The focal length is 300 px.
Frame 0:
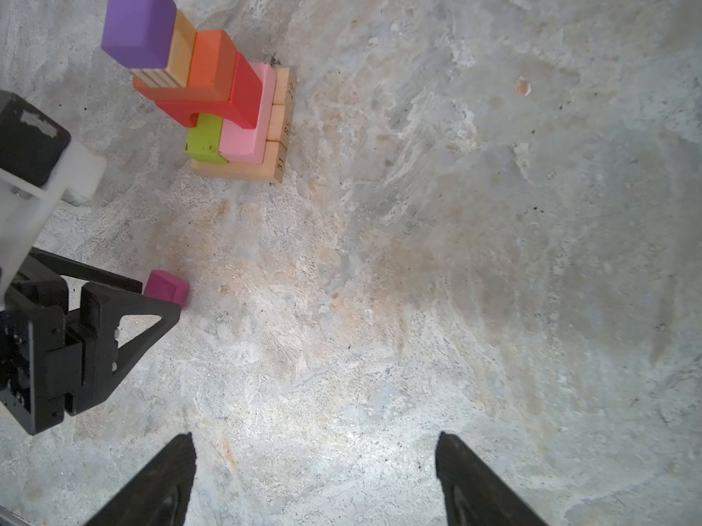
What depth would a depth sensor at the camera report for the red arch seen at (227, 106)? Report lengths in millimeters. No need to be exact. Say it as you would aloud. One hundred seventy-eight millimetres
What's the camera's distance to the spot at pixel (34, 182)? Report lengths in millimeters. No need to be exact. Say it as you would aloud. One hundred sixteen millimetres
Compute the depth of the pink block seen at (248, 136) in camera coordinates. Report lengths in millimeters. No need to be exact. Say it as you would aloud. Two hundred three millimetres
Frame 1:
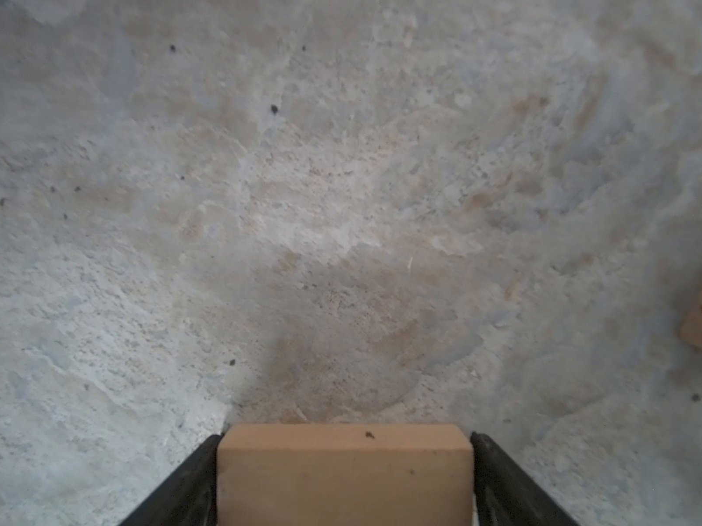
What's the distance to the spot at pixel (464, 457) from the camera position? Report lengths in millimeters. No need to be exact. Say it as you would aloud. Eighty-two millimetres
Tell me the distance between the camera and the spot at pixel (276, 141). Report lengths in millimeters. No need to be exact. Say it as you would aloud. One hundred millimetres
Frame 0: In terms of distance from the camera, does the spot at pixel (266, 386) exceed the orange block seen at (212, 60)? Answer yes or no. Yes
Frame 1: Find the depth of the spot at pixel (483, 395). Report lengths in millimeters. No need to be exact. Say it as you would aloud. Ninety-nine millimetres
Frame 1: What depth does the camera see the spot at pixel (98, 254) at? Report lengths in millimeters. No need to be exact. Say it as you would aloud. Ninety-eight millimetres
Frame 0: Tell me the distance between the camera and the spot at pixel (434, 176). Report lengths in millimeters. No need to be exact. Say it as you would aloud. Two hundred eight millimetres
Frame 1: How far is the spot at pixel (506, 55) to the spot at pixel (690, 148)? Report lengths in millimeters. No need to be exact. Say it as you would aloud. Sixty-eight millimetres
